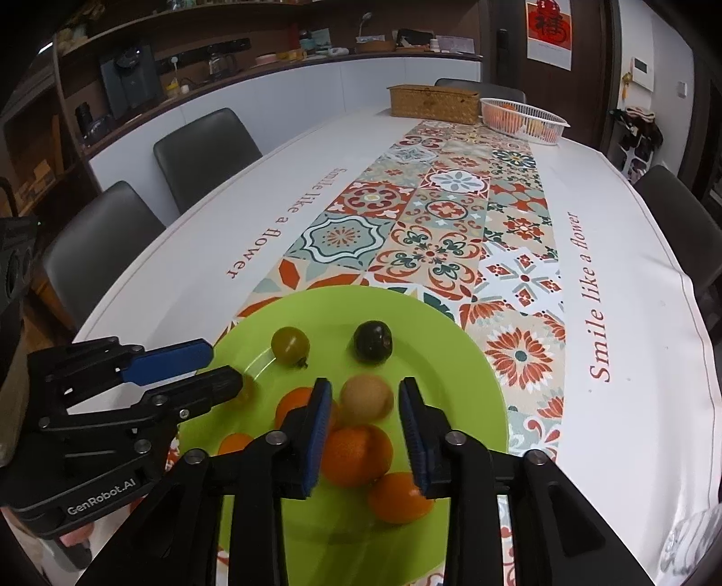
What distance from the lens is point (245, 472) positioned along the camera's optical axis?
6.1cm

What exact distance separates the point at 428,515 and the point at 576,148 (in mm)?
930

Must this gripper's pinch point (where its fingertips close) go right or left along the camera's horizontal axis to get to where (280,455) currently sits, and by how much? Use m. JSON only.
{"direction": "left", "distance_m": 0.026}

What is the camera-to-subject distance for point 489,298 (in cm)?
22.8

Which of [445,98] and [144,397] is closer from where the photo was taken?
[144,397]

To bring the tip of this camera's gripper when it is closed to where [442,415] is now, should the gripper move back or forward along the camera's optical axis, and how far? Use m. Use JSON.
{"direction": "back", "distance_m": 0.039}

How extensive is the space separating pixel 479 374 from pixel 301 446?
0.128 meters

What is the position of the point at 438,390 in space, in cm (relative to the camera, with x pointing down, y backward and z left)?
(5.2, -17.1, -4.7)

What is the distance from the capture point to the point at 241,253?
1.002 feet

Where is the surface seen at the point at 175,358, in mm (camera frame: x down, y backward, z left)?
(27, -131, 109)

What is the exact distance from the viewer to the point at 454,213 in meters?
0.312

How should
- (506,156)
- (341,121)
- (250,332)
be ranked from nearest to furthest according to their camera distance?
(250,332)
(506,156)
(341,121)

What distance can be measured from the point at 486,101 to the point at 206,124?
0.928 metres

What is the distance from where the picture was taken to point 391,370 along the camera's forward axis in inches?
7.42

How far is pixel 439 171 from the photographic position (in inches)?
15.51

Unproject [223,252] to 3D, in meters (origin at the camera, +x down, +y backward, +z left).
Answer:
(-0.073, -0.313, 0.179)

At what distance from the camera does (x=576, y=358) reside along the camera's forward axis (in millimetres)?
179

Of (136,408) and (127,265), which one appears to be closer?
(136,408)

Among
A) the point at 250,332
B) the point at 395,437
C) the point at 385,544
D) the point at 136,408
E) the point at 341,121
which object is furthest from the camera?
the point at 341,121

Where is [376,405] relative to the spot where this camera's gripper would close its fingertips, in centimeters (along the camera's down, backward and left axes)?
(1.8, -2.4, -0.5)

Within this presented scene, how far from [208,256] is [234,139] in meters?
0.791

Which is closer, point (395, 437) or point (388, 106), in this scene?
point (395, 437)

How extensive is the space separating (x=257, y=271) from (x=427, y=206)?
8.51 inches

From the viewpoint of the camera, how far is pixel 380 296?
21.2 cm

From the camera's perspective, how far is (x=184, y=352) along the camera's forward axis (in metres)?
0.135

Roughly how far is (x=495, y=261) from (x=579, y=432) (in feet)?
0.589

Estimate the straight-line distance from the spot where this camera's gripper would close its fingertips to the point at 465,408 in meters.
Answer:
0.070
